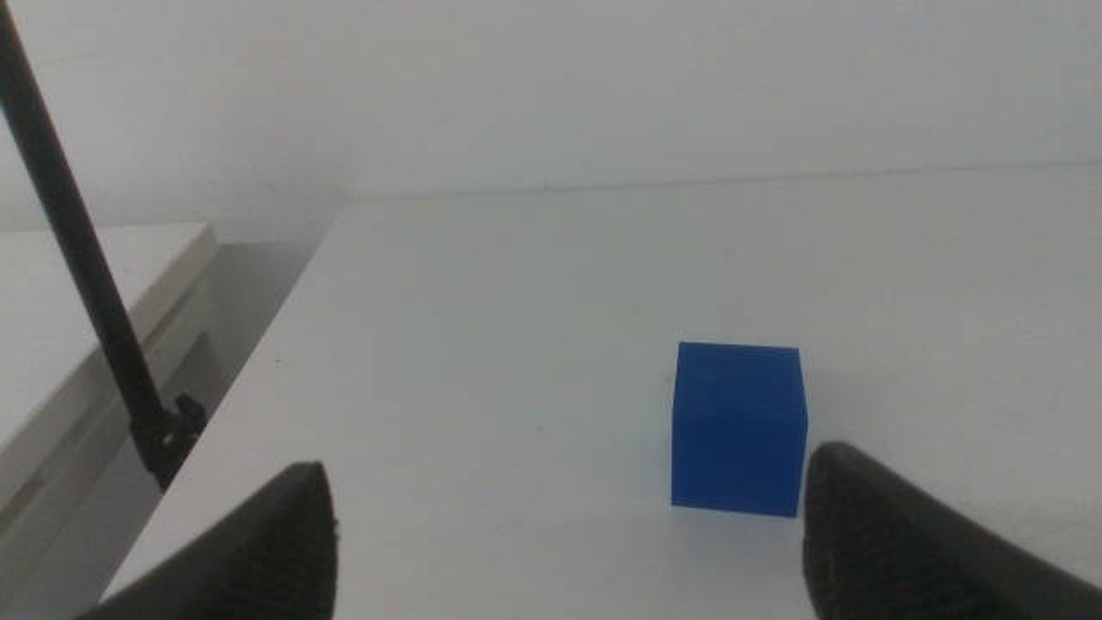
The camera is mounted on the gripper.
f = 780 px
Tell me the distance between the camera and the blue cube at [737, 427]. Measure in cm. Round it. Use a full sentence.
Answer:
The z-distance from the camera to the blue cube at [737, 427] is 30 cm.
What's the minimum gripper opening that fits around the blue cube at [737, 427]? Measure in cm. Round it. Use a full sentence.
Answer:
The blue cube at [737, 427] has a width of 5 cm.
